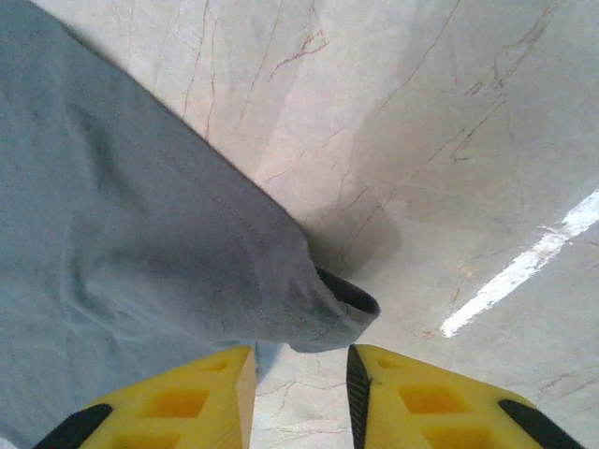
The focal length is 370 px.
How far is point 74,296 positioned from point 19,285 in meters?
0.095

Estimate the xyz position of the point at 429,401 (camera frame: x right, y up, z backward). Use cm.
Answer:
(2.6, -3.4, -7.1)

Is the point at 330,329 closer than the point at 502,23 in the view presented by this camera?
No

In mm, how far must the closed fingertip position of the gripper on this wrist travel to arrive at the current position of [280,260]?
48

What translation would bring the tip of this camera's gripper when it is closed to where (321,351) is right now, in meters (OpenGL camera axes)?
(0.007, -0.007, -0.032)

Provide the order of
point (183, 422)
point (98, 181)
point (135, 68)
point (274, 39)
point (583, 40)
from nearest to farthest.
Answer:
point (183, 422) → point (583, 40) → point (274, 39) → point (135, 68) → point (98, 181)

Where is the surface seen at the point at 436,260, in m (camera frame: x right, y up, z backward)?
(0.046, -0.011, -0.118)

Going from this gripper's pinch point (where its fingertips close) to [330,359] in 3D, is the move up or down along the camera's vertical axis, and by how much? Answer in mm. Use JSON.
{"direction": "down", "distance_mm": 24}

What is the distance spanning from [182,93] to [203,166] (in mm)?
26

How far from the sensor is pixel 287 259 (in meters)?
0.132

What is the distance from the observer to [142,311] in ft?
0.568

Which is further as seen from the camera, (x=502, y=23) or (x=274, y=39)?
(x=274, y=39)

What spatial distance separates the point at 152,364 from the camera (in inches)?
8.58

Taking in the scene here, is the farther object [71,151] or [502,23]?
[71,151]

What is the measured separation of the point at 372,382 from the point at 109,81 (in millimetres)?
136

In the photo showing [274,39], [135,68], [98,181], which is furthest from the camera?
[98,181]

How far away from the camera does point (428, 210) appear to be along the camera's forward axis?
11.1cm

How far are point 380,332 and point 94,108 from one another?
0.467 ft

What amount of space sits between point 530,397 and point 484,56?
0.116 m

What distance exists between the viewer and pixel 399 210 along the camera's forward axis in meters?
0.115

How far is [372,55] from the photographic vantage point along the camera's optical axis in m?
0.097

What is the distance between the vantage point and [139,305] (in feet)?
0.556

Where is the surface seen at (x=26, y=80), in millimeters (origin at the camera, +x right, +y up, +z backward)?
(-113, 61, -153)

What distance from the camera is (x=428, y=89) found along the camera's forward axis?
95mm

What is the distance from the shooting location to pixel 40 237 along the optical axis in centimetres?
20.7

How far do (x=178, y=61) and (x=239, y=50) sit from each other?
0.080 feet

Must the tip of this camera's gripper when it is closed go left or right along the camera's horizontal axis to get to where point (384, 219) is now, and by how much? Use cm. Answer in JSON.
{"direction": "right", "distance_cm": 2.7}
